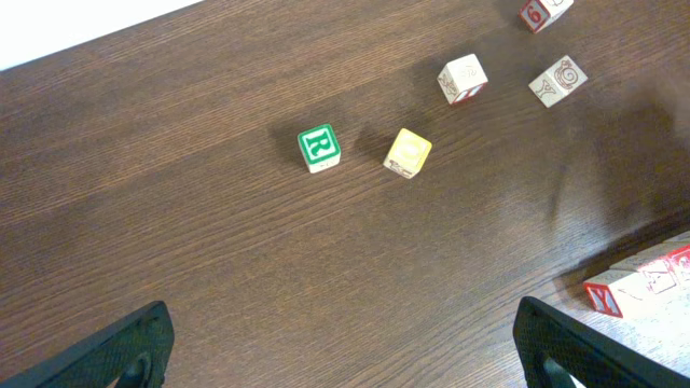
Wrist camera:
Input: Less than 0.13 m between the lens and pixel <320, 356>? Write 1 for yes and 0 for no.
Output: 0
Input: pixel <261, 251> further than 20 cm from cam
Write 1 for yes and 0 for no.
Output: 1
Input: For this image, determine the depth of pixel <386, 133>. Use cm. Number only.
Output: 33.8
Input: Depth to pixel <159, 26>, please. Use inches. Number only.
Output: 13.5
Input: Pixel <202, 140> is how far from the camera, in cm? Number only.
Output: 32.6
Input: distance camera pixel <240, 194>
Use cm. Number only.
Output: 32.0
